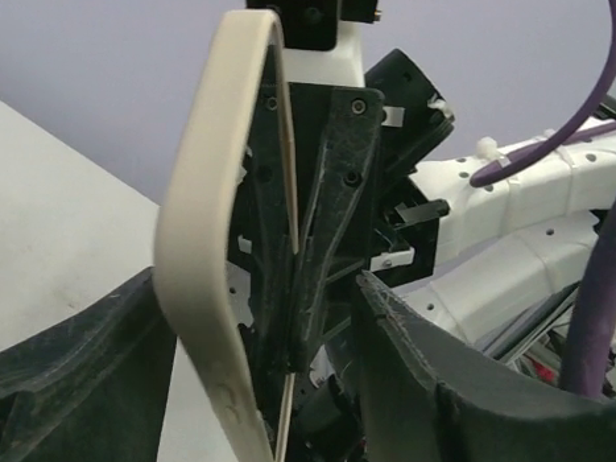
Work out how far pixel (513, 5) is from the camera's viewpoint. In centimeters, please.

approx. 69.9 centimeters

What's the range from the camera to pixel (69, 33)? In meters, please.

approx. 0.712 meters

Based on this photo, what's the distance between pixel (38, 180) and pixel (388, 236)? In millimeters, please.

approx. 439 millimeters

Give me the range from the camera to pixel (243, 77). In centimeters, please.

approx. 10.7 centimeters

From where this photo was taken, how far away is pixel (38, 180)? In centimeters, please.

approx. 61.7 centimeters

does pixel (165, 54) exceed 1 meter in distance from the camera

no

